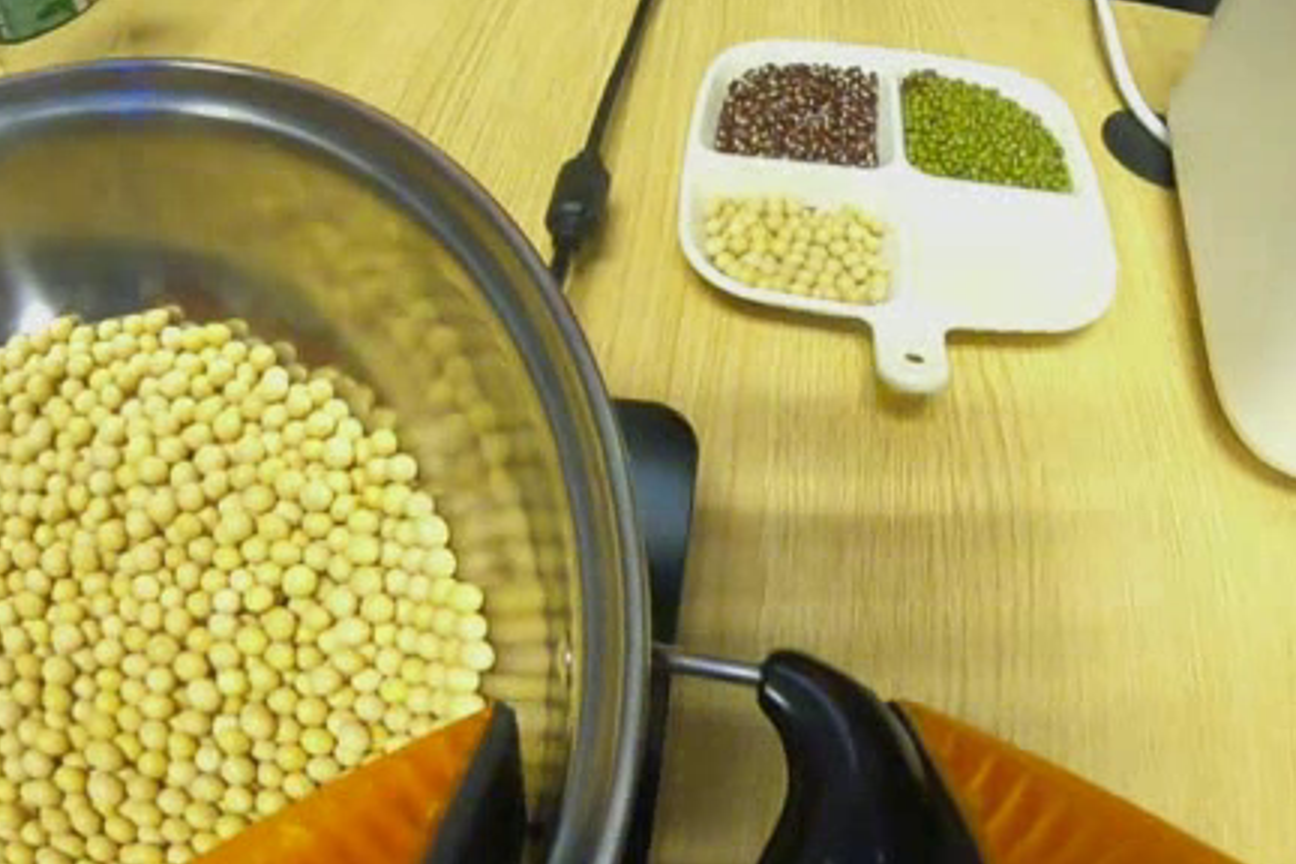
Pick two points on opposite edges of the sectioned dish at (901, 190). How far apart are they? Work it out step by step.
True span ≈ 16.0 cm
Edge pixels: (675, 197), (1114, 244)
Span in the image = √((1114 − 675)² + (244 − 197)²) = 442 px
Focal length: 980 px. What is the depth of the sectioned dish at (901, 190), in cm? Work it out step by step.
Depth = focal length × true span ÷ span in the image = 980 × 16.0 ÷ 442 = 35.5 cm
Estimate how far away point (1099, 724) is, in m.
0.220
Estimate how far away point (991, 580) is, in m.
0.251
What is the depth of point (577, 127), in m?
0.392
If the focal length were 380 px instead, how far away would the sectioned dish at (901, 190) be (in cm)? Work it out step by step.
Depth = focal length × true span ÷ span in the image = 380 × 16.0 ÷ 442 = 13.8 cm
